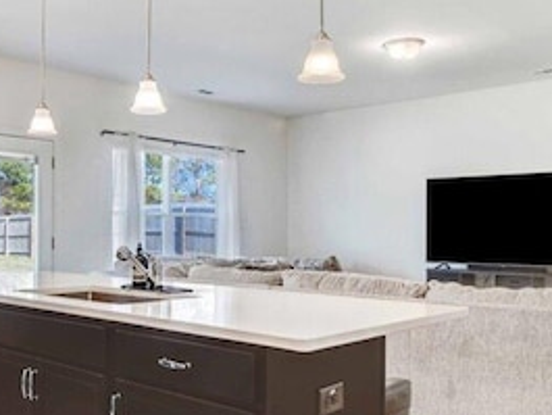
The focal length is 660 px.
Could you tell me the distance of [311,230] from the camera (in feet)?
29.5

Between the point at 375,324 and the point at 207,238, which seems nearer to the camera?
the point at 375,324

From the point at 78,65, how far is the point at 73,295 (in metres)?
3.84

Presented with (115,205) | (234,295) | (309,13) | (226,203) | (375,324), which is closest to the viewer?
(375,324)

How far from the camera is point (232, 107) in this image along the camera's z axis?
27.4 feet

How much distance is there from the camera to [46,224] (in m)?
6.24

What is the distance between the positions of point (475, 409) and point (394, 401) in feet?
5.05

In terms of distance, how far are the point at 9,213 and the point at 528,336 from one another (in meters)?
4.52

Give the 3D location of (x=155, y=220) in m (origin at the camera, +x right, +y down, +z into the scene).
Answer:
(-1.40, 0.15, 7.51)

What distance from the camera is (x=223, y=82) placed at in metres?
7.00

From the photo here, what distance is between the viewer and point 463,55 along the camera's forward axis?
6098 millimetres

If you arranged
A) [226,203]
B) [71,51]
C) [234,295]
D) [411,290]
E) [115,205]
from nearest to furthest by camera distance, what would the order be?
[234,295], [411,290], [71,51], [115,205], [226,203]

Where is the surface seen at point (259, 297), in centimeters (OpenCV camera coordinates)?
(-8, 38, 276)

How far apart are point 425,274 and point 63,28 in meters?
4.85

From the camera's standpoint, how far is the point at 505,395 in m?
3.66

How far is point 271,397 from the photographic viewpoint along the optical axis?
1742 mm

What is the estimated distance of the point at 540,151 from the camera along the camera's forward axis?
7263mm

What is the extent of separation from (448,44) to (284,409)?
4.60 meters

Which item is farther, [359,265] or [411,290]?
[359,265]

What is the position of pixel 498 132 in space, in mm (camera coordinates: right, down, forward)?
(2366, -791, 7536)

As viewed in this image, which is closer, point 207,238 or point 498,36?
point 498,36

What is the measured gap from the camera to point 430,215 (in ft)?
25.2

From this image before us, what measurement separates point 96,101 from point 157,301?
4619 millimetres
